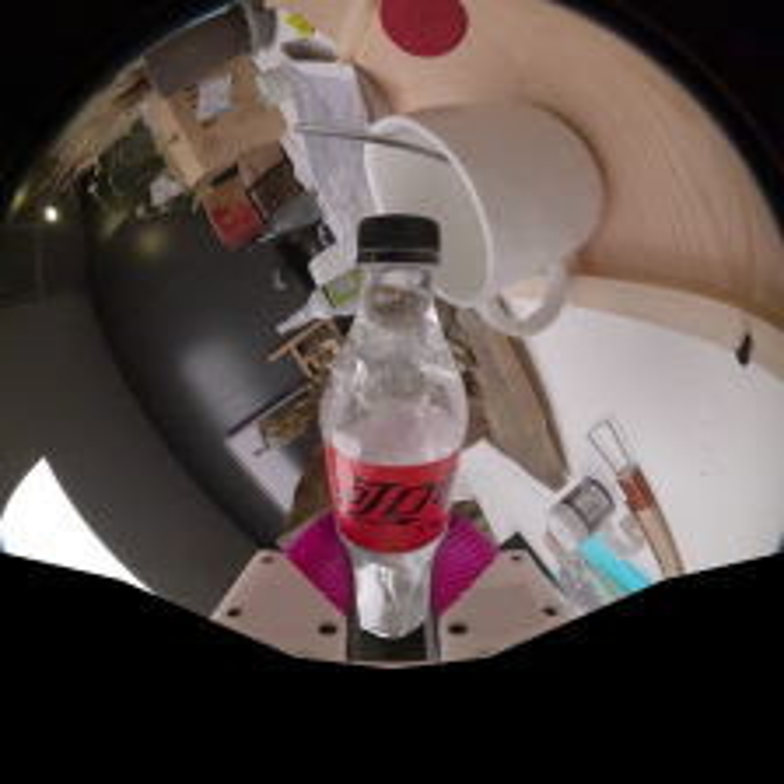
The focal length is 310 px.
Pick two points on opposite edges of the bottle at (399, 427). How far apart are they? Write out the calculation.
Physical size ≈ 4.2 cm
Edges: (323, 427), (463, 427)
Size in pixels = 463 - 323 = 140 px
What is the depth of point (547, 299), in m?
0.140
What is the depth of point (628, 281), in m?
0.103
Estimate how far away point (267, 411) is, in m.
2.211
